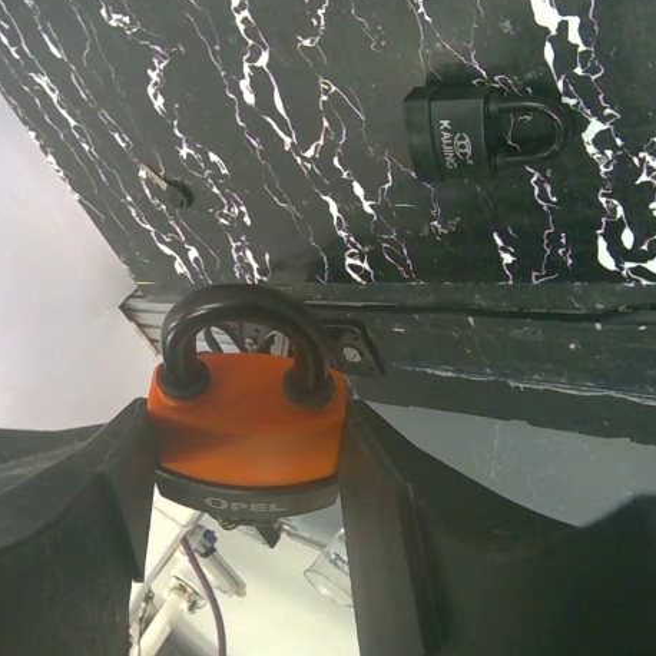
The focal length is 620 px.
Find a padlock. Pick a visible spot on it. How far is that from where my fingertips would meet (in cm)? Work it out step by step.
Where the fingertips would meet: at (226, 405), depth ≈ 14.9 cm
Padlock: at (457, 125), depth ≈ 35.3 cm
Ahead = object depth - fingertip depth = 35.3 - 14.9 = 20.4 cm
Right of the fingertips ≈ 12.1 cm
Down from the fingertips ≈ -13.5 cm
Distance = sqrt(ahead^2 + right^2 + down^2) = sqrt(20.4^2 + 12.1^2 + (-13.5)^2) = 27.3 cm
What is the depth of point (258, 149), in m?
0.504
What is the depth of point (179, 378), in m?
0.128
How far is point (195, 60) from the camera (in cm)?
47.7
